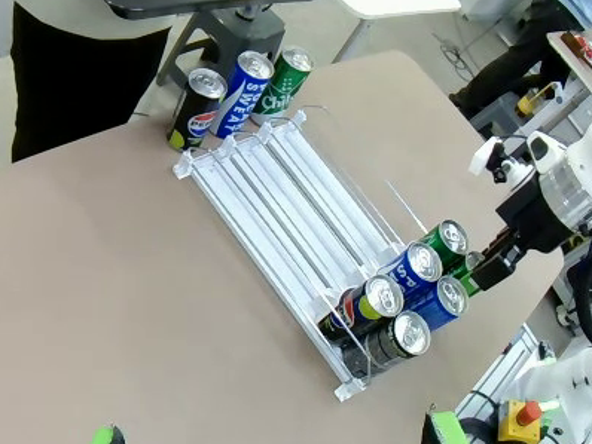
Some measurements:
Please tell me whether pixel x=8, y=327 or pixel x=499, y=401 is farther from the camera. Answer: pixel x=499, y=401
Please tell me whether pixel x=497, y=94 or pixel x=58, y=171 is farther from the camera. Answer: pixel x=497, y=94
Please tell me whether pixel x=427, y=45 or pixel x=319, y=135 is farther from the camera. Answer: pixel x=427, y=45
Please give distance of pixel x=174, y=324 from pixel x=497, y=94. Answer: 2365 mm
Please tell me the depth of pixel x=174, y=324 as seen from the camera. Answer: 601 mm
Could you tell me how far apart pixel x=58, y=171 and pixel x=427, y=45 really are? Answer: 2932 mm
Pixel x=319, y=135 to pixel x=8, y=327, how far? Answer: 566 mm
